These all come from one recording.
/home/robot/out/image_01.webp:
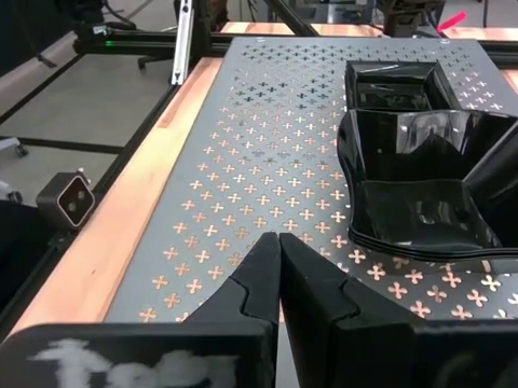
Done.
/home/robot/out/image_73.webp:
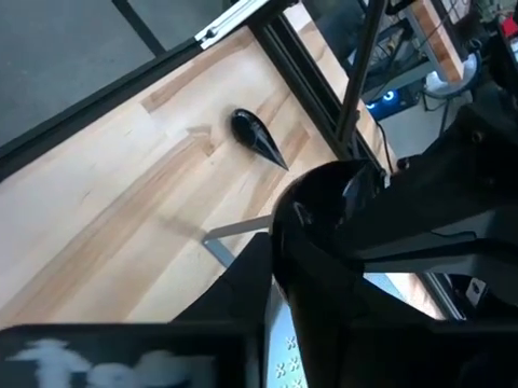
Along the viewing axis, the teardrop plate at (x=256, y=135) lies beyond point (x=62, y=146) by 14.6 cm.
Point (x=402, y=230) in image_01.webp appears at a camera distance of 16.4 cm.
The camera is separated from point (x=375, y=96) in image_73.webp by 162.8 cm.
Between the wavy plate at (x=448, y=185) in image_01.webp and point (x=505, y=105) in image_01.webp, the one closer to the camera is the wavy plate at (x=448, y=185) in image_01.webp.
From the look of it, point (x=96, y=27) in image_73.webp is 126.7 cm from the camera.
